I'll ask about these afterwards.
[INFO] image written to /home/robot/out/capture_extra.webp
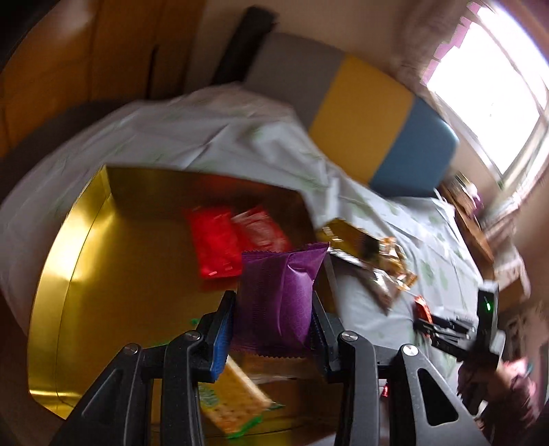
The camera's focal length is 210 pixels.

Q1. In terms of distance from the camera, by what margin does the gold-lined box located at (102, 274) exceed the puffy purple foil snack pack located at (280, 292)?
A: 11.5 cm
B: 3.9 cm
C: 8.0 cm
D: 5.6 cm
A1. C

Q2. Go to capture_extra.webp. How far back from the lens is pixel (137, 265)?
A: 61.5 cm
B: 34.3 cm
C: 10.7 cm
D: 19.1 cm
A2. D

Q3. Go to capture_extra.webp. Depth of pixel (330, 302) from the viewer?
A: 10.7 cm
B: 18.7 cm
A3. B

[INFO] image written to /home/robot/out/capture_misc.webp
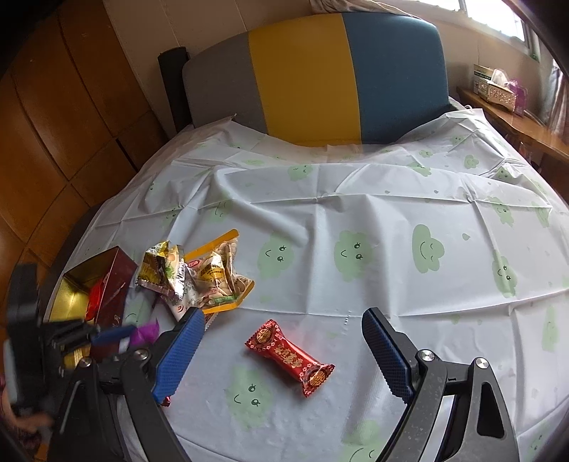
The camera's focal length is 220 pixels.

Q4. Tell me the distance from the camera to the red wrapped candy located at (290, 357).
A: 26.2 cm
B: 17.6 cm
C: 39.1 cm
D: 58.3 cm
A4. B

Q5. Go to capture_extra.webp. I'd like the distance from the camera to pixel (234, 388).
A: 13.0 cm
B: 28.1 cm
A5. A

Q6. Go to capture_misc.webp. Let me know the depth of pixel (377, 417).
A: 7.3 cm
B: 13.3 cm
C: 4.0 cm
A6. B

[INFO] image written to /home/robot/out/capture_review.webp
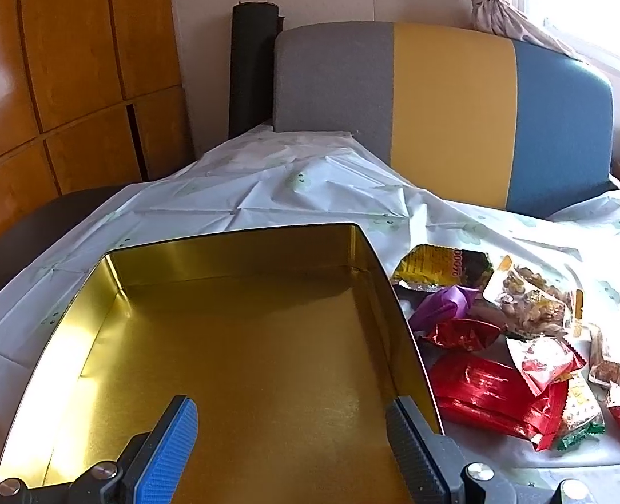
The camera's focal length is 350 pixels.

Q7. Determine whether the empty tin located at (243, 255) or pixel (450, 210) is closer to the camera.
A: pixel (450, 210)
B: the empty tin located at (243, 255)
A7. B

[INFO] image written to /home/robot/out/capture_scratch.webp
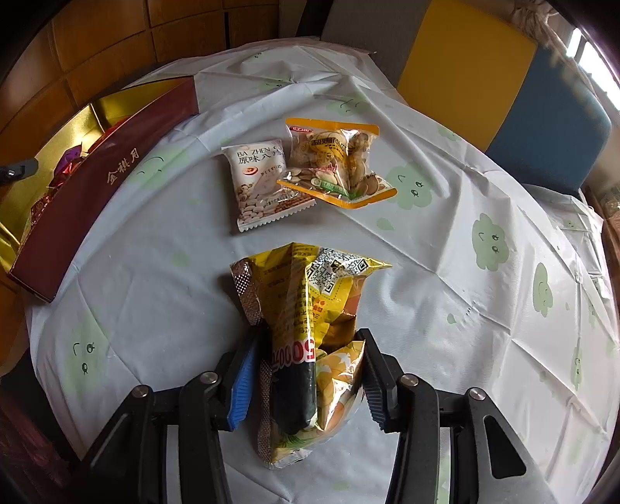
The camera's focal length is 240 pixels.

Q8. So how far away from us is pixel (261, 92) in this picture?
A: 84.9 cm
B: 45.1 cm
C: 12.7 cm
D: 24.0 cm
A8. D

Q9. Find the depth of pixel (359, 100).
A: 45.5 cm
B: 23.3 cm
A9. B

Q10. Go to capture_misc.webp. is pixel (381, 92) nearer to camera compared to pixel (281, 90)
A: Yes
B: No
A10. A

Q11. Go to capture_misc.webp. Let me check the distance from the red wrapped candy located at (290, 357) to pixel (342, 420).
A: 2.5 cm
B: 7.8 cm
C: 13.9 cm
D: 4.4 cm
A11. B

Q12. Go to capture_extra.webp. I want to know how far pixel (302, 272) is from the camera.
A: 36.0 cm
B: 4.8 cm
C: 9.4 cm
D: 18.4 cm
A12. C

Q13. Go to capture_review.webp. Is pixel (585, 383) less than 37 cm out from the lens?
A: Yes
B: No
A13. A

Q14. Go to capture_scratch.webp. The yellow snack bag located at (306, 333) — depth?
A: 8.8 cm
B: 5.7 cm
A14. A

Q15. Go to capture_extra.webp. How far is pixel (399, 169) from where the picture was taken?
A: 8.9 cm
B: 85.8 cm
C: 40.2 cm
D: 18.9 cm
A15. B

